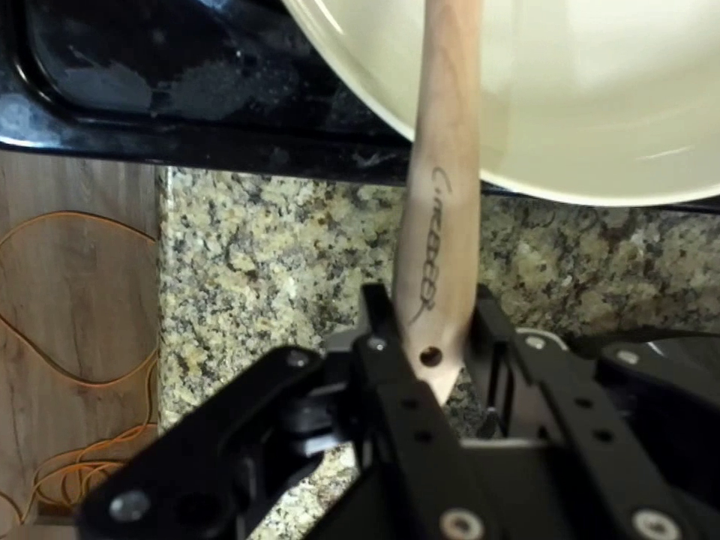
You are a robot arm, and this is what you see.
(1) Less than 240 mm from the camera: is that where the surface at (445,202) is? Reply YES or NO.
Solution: YES
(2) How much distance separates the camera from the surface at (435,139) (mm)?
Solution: around 148 mm
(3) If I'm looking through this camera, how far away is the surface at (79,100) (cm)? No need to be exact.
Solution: around 23 cm
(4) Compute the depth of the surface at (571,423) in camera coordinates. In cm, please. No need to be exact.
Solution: around 9 cm
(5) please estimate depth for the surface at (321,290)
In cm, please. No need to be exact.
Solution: around 34 cm
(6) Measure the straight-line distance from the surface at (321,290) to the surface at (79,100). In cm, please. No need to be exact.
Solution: around 17 cm
